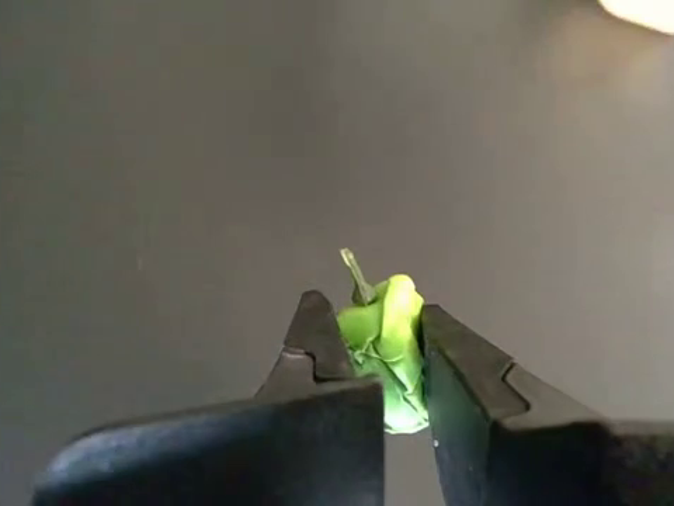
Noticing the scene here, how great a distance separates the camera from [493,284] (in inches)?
11.26

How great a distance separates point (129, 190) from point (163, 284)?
0.165ft

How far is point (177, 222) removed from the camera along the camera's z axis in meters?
0.234

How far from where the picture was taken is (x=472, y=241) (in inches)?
11.38

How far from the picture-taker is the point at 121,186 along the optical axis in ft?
0.755

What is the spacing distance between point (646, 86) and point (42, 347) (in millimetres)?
490

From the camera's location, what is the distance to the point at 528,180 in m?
0.319

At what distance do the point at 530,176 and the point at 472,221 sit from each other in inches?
2.62

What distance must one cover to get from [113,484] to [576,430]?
1.76 inches

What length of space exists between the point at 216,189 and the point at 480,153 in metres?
0.179

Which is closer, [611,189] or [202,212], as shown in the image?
[202,212]

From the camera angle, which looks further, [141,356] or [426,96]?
[426,96]

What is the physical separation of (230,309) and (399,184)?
0.416 feet

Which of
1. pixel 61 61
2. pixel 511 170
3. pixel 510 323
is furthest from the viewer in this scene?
pixel 511 170

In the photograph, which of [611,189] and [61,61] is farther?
[611,189]

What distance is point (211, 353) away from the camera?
0.223 meters

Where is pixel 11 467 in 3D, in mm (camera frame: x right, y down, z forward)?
(-130, 86, 188)

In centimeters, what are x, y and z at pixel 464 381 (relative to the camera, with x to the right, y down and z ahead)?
(2.2, 2.2, 7.6)

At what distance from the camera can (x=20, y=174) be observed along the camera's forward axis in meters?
0.217

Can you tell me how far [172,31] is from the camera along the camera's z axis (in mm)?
261

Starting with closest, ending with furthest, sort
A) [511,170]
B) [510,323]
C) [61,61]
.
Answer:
[61,61] < [510,323] < [511,170]

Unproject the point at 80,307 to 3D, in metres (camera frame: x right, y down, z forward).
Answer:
(-0.115, 0.024, 0.211)

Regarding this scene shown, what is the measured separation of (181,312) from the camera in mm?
223
